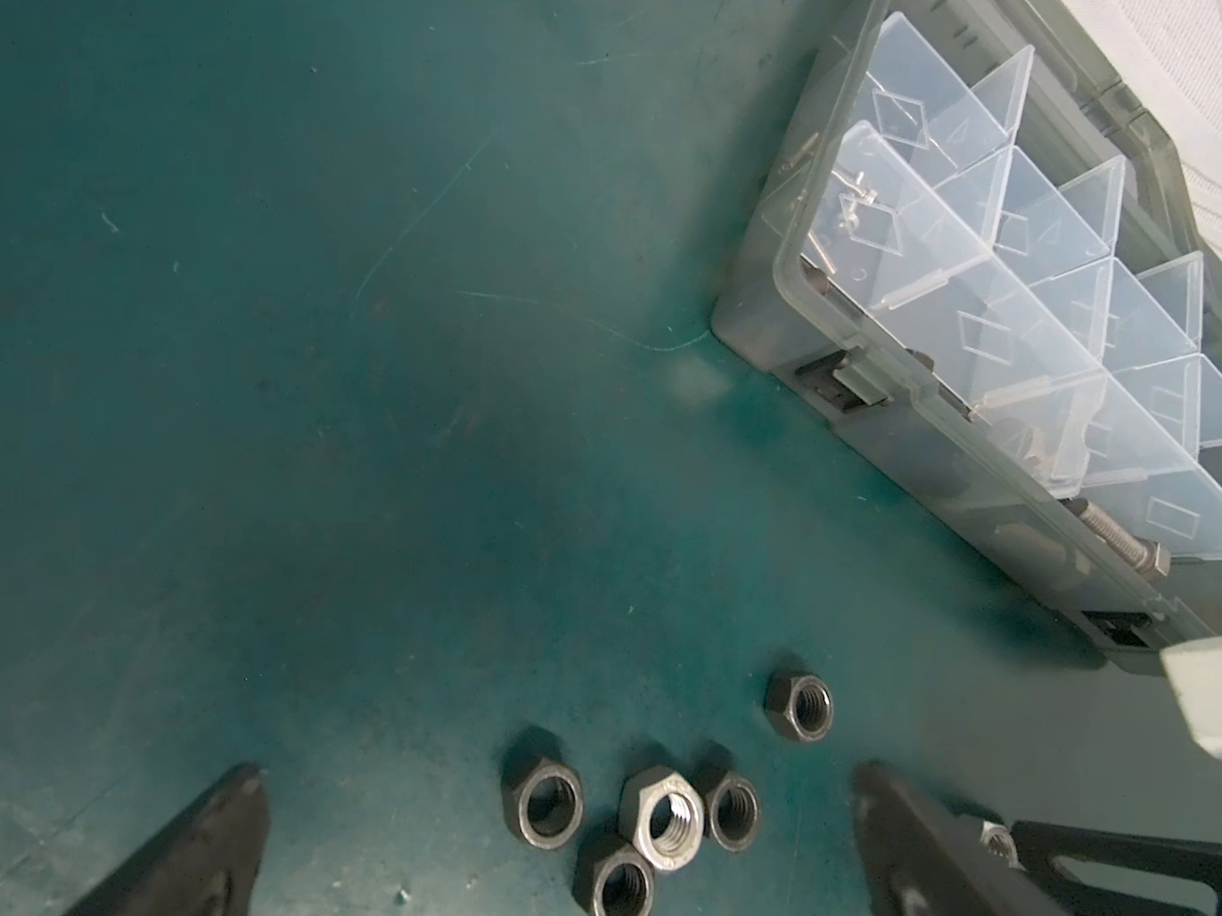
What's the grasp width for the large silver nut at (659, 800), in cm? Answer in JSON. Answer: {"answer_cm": 2.8}
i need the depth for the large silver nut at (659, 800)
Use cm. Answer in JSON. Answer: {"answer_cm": 18.9}
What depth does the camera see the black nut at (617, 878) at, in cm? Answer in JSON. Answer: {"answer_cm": 17.7}
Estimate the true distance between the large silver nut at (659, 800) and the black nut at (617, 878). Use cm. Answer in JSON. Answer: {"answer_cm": 2.4}
